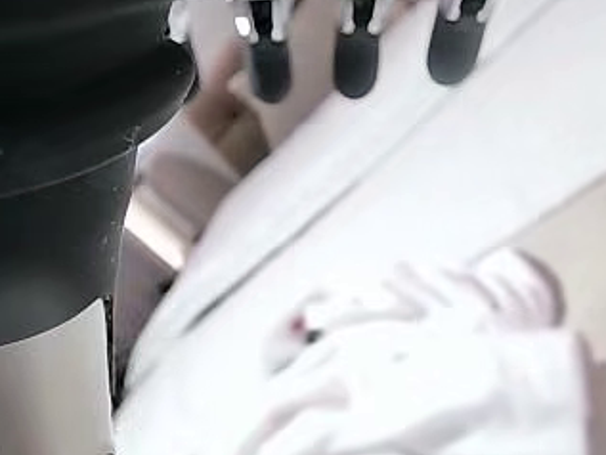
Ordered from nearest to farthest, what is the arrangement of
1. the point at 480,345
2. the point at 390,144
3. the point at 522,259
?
the point at 480,345 → the point at 522,259 → the point at 390,144

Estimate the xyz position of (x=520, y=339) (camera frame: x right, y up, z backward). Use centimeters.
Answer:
(11.0, -5.7, -30.9)

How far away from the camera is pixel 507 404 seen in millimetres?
298

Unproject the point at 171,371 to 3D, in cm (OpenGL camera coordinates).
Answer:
(-21.3, -23.3, -95.1)

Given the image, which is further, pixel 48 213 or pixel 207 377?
pixel 207 377

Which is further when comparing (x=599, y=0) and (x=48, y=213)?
(x=599, y=0)

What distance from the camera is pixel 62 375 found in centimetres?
6.9

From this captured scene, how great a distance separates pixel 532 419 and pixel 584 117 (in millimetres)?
307

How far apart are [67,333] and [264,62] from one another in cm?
11.6

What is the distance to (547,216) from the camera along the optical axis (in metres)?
0.435

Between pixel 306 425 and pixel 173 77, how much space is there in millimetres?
319

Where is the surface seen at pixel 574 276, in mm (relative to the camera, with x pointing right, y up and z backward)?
(160, -29, -365)

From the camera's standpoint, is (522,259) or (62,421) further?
(522,259)

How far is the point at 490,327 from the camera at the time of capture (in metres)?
0.336

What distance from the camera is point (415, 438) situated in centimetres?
32.1

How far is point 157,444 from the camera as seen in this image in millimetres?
724

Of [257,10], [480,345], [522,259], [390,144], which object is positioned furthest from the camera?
[390,144]

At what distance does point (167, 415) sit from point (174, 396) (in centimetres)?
4.3

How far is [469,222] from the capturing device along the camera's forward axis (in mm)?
521

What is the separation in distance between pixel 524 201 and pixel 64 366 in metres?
0.454

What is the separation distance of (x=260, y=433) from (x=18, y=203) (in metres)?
0.341

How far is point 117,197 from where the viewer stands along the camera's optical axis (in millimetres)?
63

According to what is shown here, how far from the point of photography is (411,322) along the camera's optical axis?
1.222ft
